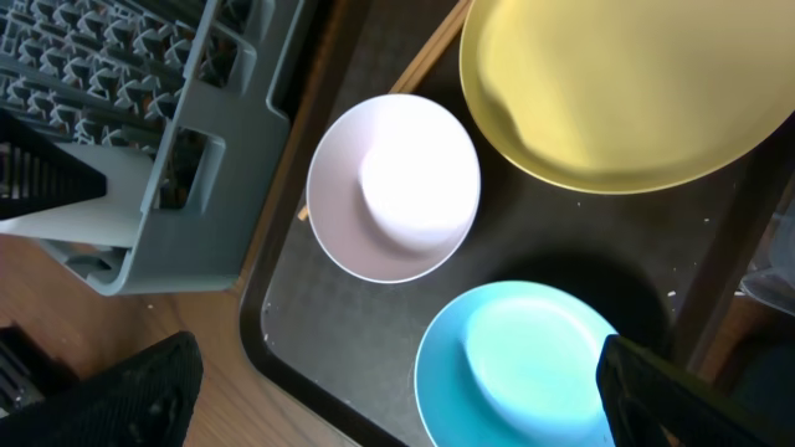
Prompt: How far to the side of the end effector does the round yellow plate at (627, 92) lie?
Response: Right: 14.1 cm.

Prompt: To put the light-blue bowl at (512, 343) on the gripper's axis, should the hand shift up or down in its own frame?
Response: Down.

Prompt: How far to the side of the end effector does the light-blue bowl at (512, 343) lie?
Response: Right: 7.6 cm.

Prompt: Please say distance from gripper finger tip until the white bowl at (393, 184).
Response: 21.6 cm.

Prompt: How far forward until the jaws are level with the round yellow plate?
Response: 18.4 cm.

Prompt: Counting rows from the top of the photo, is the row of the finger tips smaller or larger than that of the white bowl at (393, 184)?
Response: Larger.

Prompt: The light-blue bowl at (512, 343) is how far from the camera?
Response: 26.0 cm.

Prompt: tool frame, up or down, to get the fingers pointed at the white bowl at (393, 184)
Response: Down.

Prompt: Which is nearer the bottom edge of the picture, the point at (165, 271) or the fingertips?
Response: The fingertips.

